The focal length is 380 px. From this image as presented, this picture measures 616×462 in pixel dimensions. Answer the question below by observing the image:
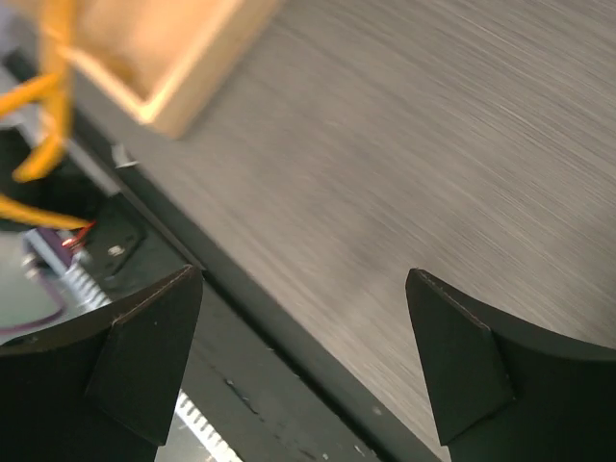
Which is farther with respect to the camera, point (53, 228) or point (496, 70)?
point (53, 228)

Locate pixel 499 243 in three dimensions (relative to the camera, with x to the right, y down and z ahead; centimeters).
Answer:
(17.0, 1.1, 33.5)

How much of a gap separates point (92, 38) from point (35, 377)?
21.27 inches

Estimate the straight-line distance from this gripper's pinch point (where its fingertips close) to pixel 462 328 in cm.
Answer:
6.8

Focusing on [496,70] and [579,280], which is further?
[496,70]

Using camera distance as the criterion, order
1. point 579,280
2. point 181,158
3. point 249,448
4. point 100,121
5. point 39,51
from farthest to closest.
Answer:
point 39,51 → point 100,121 → point 181,158 → point 249,448 → point 579,280

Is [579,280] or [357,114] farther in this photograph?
[357,114]

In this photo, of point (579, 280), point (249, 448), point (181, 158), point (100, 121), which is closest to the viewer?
point (579, 280)

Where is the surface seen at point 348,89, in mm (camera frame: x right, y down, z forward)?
(40, -144, 384)

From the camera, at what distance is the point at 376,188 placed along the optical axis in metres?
0.368

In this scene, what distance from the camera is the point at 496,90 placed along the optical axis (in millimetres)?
347

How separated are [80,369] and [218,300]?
0.336m

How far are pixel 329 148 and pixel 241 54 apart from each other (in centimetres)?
15.3

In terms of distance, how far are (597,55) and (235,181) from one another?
357mm

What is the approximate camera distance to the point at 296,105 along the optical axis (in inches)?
15.64

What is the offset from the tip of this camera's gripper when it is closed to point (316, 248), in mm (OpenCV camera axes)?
(10, 0, 229)

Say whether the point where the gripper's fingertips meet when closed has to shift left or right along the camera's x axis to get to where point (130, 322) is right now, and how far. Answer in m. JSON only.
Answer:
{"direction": "left", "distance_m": 0.041}

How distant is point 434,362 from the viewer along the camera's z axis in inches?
4.62

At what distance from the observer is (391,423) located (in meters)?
0.351

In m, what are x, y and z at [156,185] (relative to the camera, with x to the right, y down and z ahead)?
(-0.180, -0.053, 0.442)

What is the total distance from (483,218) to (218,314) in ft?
0.918

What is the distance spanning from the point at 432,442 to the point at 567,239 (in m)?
0.215

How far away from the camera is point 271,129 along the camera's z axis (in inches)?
15.83

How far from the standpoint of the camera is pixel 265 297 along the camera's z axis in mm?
395

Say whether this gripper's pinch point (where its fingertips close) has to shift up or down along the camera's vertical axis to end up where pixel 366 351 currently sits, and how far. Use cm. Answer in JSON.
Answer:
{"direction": "down", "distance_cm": 9.7}

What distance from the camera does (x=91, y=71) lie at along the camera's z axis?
1.331ft

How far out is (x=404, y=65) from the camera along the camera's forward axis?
37.1 cm
